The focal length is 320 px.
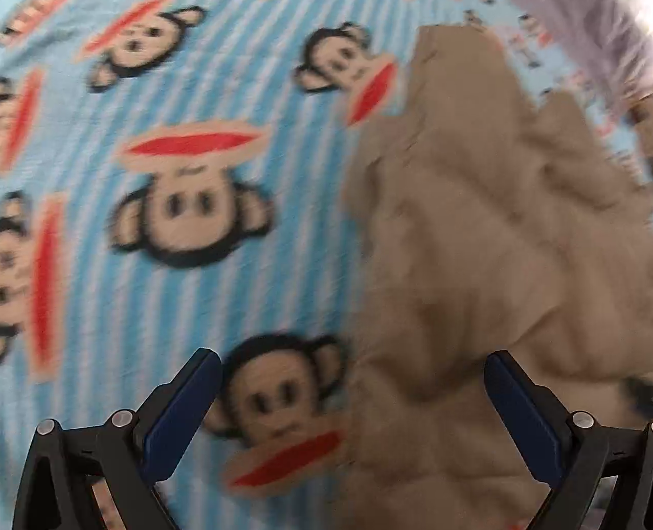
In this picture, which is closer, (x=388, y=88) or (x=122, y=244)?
(x=122, y=244)

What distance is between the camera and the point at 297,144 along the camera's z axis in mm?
150

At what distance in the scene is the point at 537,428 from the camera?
2.55 inches

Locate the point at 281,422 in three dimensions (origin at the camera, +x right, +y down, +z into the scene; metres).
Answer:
(-0.021, 0.070, 0.127)

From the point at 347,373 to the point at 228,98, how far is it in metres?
0.148

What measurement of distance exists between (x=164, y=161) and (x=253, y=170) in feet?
0.140

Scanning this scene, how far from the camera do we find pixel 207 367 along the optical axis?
0.340 feet

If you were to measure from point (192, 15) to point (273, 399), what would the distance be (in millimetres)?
218

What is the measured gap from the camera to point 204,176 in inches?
5.18

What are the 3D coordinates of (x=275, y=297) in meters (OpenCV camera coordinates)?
(-0.022, 0.014, 0.136)

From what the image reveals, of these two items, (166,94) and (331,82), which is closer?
(166,94)

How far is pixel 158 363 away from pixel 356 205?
0.118 meters

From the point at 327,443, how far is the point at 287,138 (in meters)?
0.149

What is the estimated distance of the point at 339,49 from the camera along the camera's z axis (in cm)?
16.7

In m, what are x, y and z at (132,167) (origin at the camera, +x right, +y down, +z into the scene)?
(-0.089, -0.043, 0.119)

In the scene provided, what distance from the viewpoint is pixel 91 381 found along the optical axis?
0.100 metres

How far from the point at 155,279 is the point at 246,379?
5.7 centimetres

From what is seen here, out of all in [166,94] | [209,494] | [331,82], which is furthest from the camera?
[331,82]

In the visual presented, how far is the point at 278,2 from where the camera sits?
0.509ft

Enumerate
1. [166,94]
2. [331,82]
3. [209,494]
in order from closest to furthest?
1. [209,494]
2. [166,94]
3. [331,82]

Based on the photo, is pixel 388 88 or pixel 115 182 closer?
pixel 115 182

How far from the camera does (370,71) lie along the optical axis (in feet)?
0.570

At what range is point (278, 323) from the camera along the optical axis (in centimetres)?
13.4
